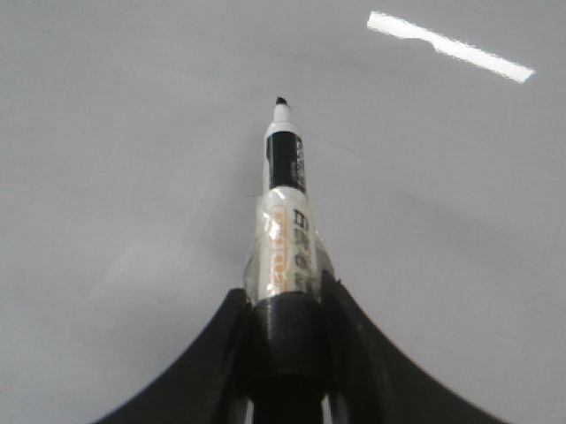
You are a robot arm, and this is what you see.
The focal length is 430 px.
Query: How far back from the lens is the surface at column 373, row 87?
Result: 0.211 m
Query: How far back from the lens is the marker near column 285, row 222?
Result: 0.125 m
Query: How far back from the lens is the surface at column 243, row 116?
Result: 0.221 m
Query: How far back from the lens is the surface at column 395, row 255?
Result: 0.216 m
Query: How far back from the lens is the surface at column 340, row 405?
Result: 0.064 m
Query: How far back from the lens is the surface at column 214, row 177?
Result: 0.225 m
